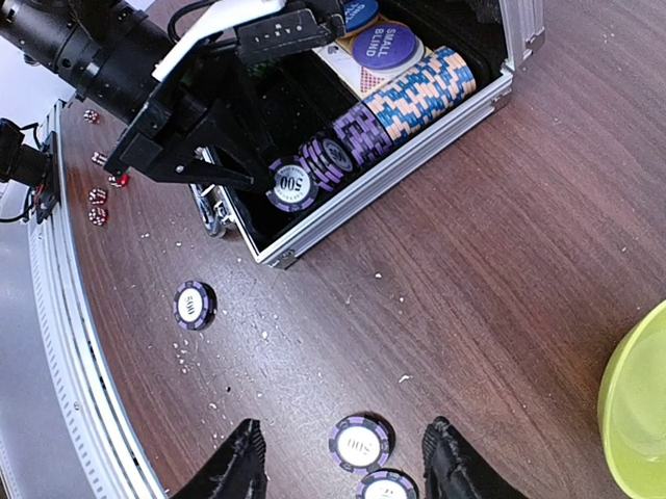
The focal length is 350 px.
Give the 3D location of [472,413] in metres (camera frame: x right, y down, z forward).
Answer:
(0.080, 0.098, 0.183)

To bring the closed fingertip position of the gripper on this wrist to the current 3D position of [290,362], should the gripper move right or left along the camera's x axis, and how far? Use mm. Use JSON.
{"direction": "left", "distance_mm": 34}

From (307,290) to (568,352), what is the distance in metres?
0.17

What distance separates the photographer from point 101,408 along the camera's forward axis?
0.29m

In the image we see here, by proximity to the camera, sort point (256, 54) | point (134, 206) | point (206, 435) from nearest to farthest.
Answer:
point (256, 54) → point (206, 435) → point (134, 206)

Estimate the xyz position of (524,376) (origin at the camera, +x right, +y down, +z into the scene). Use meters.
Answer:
(0.109, 0.076, 0.177)

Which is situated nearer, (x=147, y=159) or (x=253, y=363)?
(x=147, y=159)

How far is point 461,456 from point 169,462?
29.0 cm

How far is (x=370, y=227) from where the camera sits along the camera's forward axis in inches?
9.18

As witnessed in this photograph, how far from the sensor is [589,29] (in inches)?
8.01

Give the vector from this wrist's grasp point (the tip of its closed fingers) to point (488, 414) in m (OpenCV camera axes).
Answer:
(0.087, 0.044, 0.087)

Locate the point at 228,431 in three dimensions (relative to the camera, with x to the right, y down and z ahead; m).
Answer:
(-0.083, 0.141, 0.235)

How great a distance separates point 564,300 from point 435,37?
19.4 cm

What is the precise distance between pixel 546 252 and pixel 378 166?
11.6 cm

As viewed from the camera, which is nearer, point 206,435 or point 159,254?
point 206,435

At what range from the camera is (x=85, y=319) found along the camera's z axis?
0.33 m

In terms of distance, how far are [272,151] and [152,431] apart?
0.878 feet

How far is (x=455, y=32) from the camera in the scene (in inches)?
7.89

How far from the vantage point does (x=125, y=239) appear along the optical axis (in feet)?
1.07

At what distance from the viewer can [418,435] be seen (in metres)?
0.19

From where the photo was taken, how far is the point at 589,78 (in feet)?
0.65

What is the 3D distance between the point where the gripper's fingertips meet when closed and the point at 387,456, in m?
0.12

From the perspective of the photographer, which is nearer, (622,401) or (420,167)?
(622,401)

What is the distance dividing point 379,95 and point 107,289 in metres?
0.33

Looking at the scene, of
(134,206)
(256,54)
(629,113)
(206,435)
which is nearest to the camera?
(256,54)

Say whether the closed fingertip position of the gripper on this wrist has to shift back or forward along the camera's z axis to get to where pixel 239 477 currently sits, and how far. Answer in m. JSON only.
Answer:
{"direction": "back", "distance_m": 0.023}

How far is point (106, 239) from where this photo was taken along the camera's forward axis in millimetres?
340
